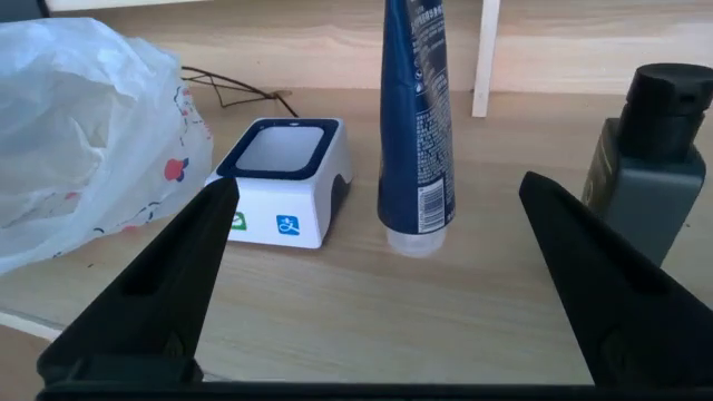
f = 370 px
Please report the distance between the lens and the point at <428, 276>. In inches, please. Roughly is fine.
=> Its depth is about 11 in.
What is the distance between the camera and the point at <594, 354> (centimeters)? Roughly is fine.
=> 9 cm.
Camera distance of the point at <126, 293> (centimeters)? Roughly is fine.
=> Looks like 7 cm.
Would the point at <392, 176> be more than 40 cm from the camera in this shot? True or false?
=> false
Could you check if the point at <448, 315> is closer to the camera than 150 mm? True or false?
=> false
